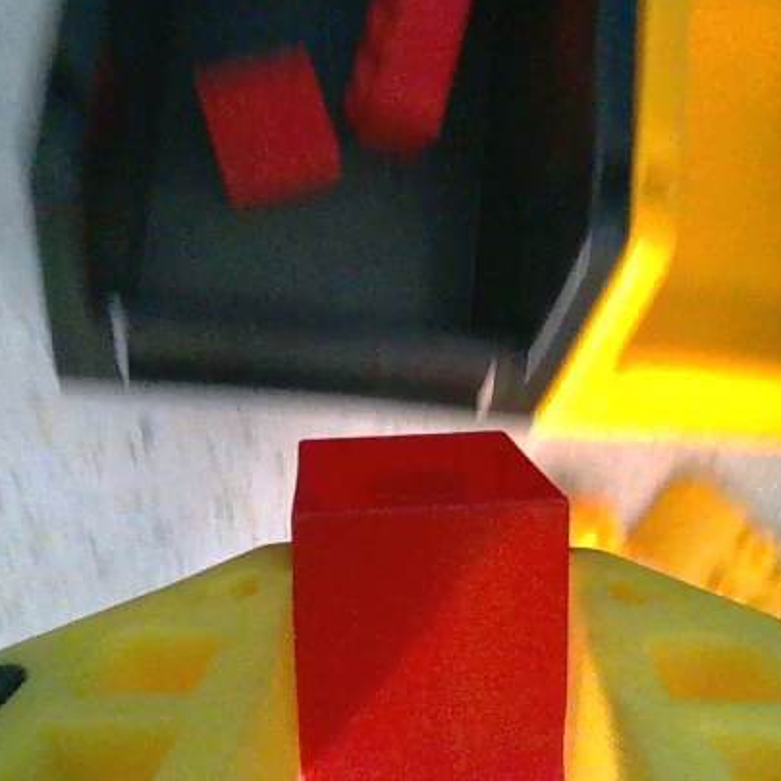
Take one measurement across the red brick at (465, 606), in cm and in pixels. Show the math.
Real span ≈ 2.8 cm
Edges: (294, 606), (567, 606)
Span in the image = 567 - 294 = 273 px
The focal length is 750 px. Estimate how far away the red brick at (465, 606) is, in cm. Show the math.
Depth = focal length * real span / span in the image = 750 * 2.8 / 273 = 7.7 cm
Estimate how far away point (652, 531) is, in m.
0.23
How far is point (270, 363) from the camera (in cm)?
18.2
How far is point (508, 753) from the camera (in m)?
0.08
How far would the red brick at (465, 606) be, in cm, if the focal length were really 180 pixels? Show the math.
Depth = focal length * real span / span in the image = 180 * 2.8 / 273 = 1.8 cm
